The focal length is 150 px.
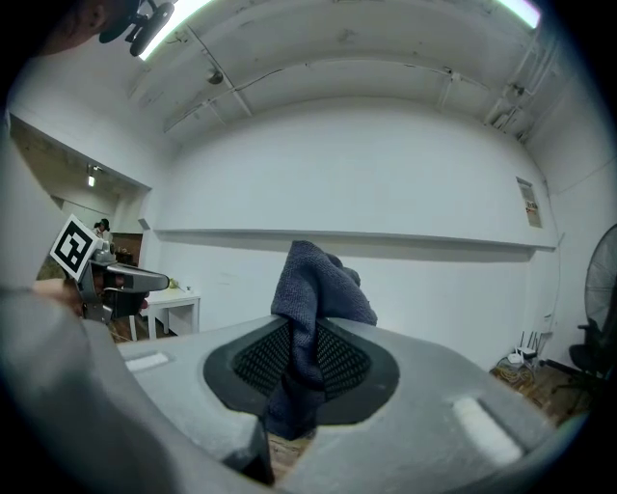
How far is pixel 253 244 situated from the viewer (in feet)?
4.309

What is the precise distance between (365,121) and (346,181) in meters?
0.750

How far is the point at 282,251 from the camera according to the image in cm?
122.9

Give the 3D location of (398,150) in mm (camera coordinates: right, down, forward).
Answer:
(781, -781, 965)

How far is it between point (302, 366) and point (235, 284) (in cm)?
140.3

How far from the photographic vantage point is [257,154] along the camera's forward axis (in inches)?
51.01

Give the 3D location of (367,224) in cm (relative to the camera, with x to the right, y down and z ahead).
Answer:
(42.8, -13.2, 94.0)

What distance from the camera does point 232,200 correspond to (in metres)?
1.269

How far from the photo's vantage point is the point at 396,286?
0.962m

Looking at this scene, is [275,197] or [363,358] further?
[275,197]

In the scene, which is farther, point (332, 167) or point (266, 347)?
point (332, 167)

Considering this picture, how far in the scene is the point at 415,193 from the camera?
0.887m

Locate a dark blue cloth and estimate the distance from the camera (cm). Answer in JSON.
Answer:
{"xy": [315, 287], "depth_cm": 10.1}

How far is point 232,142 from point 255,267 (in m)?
1.526

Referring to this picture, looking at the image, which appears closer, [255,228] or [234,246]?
[255,228]

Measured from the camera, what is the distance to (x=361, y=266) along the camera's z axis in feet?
3.463

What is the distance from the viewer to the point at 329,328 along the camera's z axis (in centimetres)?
8.3

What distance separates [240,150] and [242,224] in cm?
90.0
